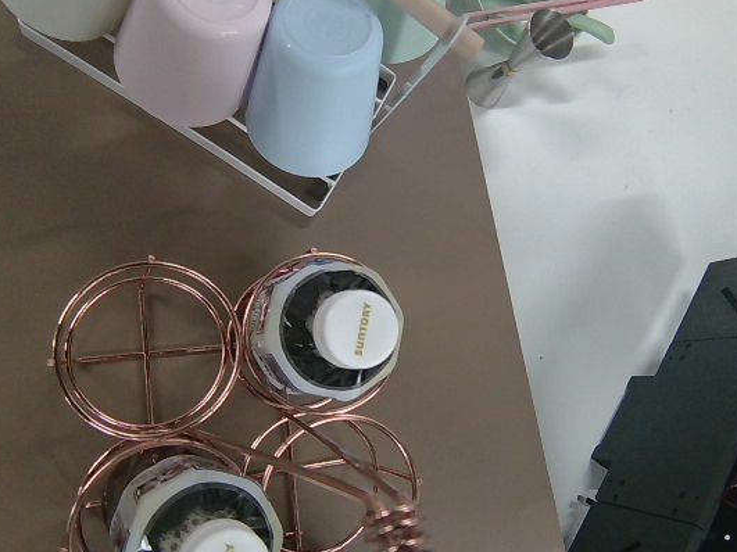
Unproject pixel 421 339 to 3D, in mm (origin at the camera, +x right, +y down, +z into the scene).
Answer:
(40, 48, 487)

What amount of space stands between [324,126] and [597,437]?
45.6 centimetres

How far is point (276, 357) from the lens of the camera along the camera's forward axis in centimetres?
32.0

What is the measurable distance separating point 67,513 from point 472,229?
0.346 m

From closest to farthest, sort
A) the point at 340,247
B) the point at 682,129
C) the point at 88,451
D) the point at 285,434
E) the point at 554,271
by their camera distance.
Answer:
the point at 88,451
the point at 285,434
the point at 340,247
the point at 554,271
the point at 682,129

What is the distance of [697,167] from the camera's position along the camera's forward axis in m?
0.752

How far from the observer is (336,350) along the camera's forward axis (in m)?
0.292

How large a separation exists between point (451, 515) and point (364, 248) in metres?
0.207

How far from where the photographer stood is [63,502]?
0.387 metres

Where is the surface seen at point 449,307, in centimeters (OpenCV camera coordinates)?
(6.2, 2.4, 49.9)

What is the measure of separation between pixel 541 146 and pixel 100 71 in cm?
43.6

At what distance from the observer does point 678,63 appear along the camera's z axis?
768 mm

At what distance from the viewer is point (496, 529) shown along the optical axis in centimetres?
48.2

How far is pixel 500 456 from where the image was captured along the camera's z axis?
49.3 centimetres

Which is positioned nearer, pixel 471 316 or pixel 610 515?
pixel 471 316

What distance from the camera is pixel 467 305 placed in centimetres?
50.4

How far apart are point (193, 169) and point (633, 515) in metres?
0.450

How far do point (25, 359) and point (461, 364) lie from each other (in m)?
0.299

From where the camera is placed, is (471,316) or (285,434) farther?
(471,316)

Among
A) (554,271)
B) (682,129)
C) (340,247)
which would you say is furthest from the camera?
(682,129)

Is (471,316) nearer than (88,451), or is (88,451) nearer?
(88,451)

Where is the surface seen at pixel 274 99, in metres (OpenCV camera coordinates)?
(-0.049, -0.093, 0.340)

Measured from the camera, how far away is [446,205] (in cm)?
51.1
